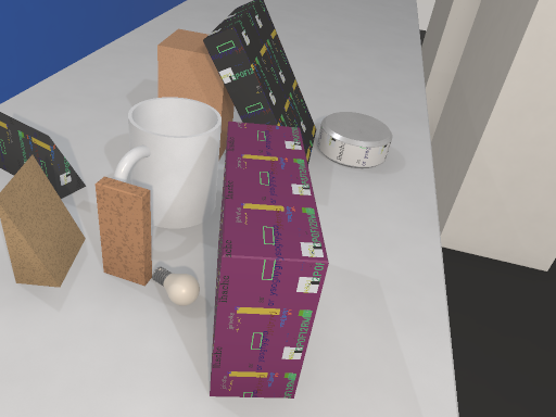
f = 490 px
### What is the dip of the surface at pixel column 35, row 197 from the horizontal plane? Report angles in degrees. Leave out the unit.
67

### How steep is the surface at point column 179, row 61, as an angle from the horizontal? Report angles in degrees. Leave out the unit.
90

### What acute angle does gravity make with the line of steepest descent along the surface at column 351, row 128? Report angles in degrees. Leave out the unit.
90

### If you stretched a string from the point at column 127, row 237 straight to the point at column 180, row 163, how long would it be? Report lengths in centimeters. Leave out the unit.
7.9

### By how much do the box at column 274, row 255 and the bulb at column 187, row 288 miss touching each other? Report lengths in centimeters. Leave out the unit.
1.2

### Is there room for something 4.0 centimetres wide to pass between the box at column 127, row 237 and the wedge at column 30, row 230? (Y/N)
N

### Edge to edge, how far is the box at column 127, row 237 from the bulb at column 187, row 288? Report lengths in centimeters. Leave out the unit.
0.5

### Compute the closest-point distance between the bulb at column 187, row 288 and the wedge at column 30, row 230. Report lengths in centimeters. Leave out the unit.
6.7

